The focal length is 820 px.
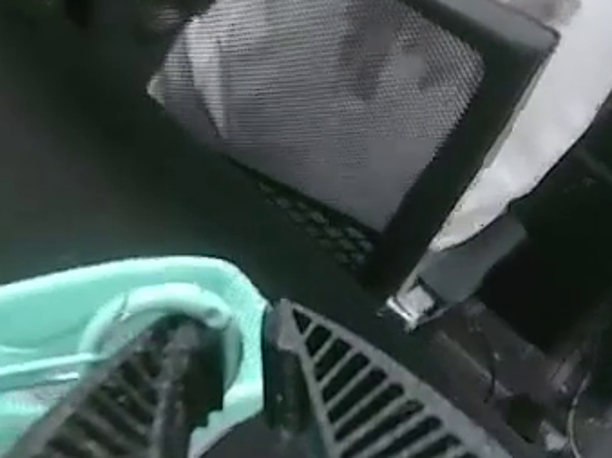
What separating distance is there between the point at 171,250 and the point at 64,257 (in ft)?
0.206

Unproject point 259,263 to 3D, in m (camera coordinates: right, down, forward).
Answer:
(-0.028, 0.021, 0.500)

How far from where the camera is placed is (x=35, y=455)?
0.093 metres

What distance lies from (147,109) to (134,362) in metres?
0.476

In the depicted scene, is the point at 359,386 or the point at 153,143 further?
the point at 153,143

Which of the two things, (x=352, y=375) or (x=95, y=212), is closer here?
(x=352, y=375)

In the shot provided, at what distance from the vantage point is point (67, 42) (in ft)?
1.943

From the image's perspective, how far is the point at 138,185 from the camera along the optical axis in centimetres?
50.9

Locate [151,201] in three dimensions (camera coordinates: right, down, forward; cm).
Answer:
(-9.4, -1.7, 50.3)

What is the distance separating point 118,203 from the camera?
0.490 m

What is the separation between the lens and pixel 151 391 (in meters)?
0.110

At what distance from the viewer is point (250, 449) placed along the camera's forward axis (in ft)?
1.307

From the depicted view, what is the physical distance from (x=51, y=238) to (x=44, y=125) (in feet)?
0.326

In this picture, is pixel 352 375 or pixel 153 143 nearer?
pixel 352 375

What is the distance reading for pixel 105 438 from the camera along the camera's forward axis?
0.098 meters

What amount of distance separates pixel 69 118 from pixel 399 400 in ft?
1.522

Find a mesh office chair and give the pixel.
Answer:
(303, 64)

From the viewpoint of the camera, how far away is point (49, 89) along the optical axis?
0.544 m
